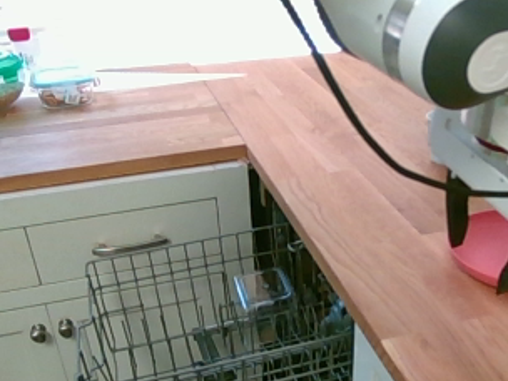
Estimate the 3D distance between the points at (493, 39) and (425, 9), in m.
0.051
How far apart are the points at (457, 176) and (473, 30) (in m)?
0.252
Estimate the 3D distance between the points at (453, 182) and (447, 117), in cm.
7.2
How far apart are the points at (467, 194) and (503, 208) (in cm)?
8.3
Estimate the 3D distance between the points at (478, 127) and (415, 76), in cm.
12.1
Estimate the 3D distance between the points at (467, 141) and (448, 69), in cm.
19.2
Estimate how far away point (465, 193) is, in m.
0.680
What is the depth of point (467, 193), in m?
0.681
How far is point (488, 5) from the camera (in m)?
0.432
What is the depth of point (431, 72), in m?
0.451
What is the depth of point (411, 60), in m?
0.459
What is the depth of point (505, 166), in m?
0.588
